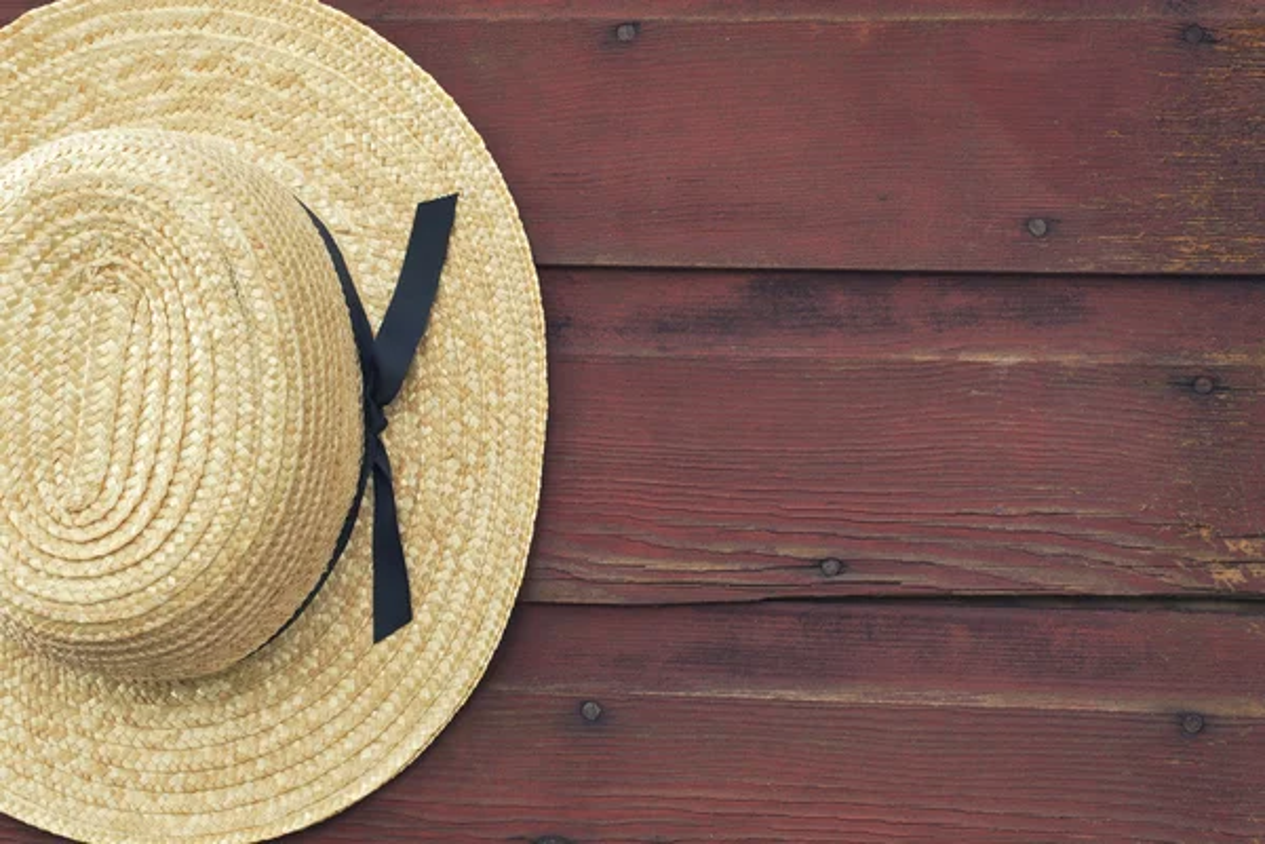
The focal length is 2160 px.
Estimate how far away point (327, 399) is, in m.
0.86
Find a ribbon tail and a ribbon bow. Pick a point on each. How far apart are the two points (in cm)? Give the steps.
Ribbon tail: at (412, 296), depth ≈ 90.7 cm
Ribbon bow: at (384, 391), depth ≈ 89.5 cm
Difference in the image plane ≈ 4.1 cm
Depth difference = 90.7 - 89.5 = 1.2 cm
Distance = √(difference in the image plane² + depth difference²) = √(4.1² + 1.2²) = 4.3 cm
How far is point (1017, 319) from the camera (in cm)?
92.4
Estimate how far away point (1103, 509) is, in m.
0.92
